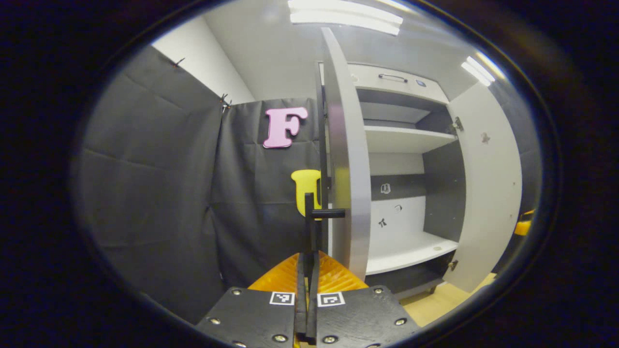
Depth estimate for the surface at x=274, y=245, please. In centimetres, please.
80.8 centimetres
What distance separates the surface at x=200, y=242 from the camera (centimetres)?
67.9 centimetres
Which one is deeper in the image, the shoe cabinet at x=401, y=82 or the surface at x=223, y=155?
the surface at x=223, y=155
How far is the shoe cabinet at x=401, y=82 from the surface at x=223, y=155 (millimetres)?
972 millimetres
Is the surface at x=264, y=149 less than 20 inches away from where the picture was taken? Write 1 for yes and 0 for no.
0
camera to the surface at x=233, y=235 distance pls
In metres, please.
0.785 metres
